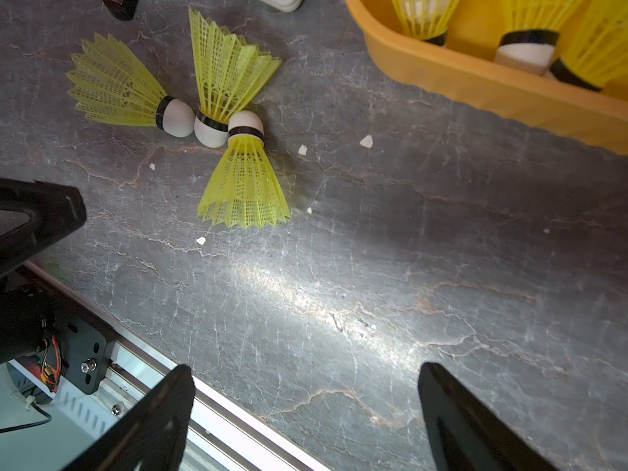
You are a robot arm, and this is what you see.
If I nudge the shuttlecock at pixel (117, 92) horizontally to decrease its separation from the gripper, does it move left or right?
right
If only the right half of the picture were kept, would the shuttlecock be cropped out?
yes
